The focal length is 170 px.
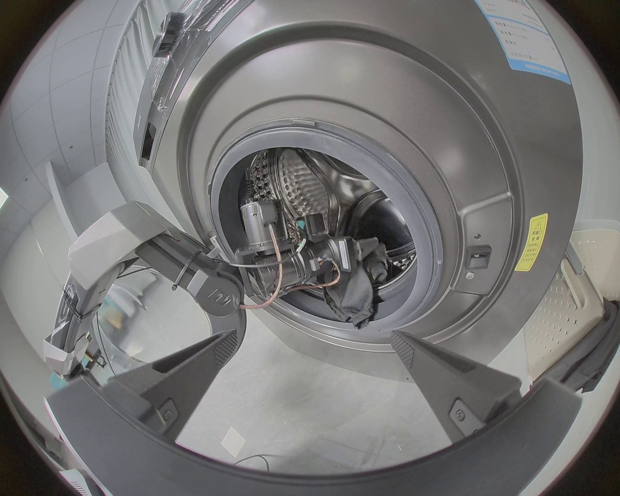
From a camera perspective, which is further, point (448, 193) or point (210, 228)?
point (210, 228)

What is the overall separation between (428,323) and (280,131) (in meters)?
0.267

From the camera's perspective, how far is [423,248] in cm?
12.6

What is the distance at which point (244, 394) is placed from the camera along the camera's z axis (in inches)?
19.41

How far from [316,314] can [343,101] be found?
321 millimetres

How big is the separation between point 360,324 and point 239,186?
284 millimetres

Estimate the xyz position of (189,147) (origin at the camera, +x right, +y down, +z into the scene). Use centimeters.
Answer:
(-16.1, -13.3, 17.2)

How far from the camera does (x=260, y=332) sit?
0.745 meters

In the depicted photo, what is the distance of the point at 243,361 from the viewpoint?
63.0 centimetres

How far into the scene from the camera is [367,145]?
3.91 inches

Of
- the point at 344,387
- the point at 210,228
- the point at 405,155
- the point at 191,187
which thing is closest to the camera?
the point at 405,155

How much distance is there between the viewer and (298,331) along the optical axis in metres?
0.388

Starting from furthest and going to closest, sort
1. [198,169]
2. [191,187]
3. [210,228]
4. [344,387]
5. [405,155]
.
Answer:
[344,387]
[210,228]
[191,187]
[198,169]
[405,155]

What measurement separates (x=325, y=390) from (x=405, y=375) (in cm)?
26.0

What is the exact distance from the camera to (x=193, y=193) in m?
0.236

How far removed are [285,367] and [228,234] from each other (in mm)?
558

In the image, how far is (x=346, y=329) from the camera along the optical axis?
27.8 cm

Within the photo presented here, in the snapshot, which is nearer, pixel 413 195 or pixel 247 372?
pixel 413 195

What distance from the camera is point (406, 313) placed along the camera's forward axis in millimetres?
186

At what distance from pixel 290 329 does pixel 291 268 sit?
10.96 inches

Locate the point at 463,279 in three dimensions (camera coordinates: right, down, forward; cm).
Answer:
(14.5, 3.0, 12.3)

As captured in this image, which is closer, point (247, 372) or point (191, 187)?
point (191, 187)

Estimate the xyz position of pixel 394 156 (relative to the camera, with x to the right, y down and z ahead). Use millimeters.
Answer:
(57, -62, 99)
